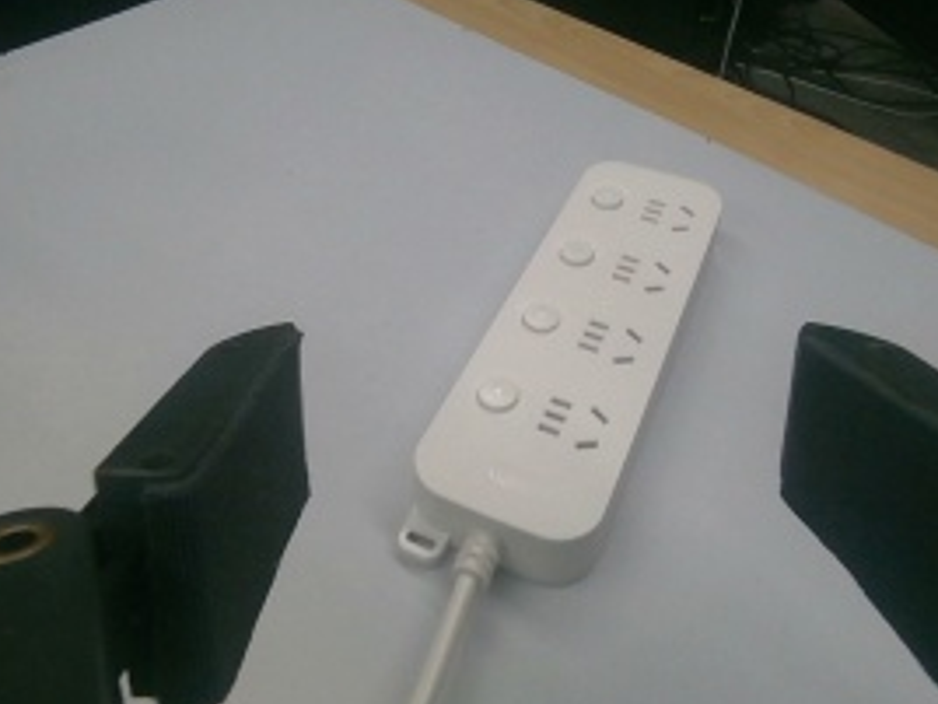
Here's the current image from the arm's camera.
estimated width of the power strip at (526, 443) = 6.6cm.
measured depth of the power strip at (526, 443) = 26.2cm.
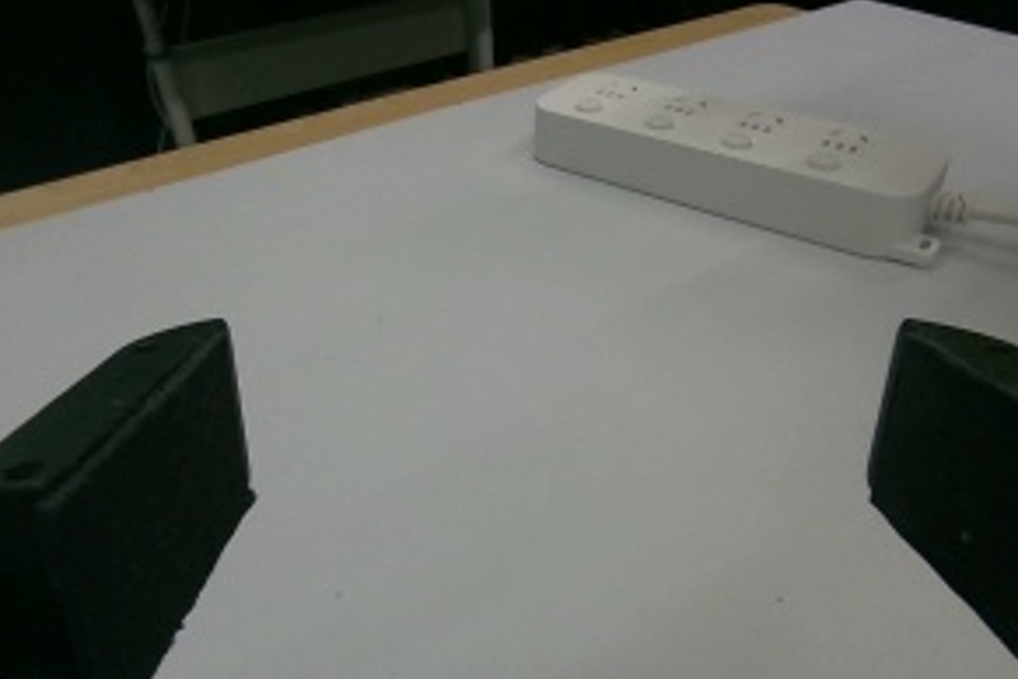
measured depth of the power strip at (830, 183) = 33.6cm.
